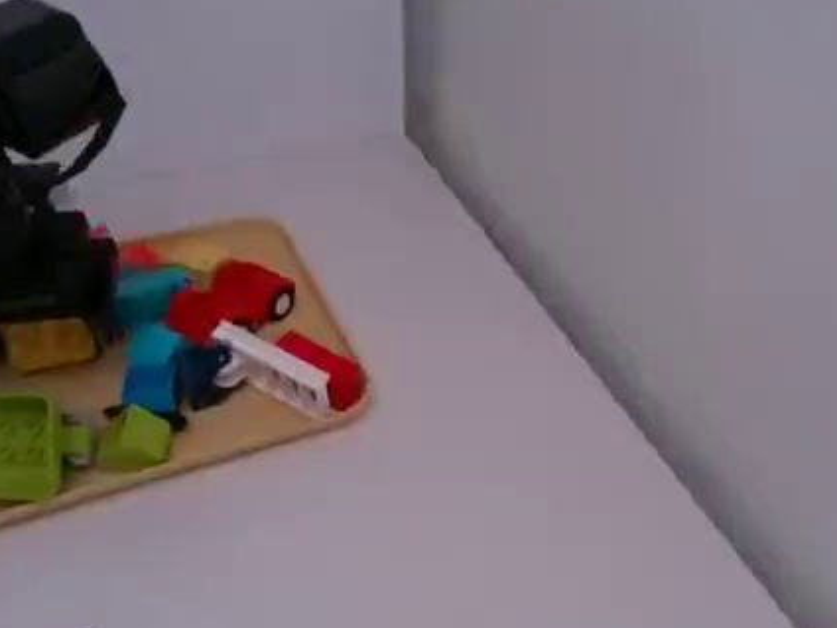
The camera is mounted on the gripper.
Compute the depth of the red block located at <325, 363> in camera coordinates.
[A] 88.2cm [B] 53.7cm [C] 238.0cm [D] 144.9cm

B

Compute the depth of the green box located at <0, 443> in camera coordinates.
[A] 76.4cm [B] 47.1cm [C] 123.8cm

B

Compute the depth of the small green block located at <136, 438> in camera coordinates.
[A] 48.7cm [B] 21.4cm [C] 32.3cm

A

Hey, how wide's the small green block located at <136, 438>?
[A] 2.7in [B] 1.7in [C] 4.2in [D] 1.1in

B

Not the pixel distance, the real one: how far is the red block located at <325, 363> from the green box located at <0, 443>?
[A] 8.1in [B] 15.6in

A

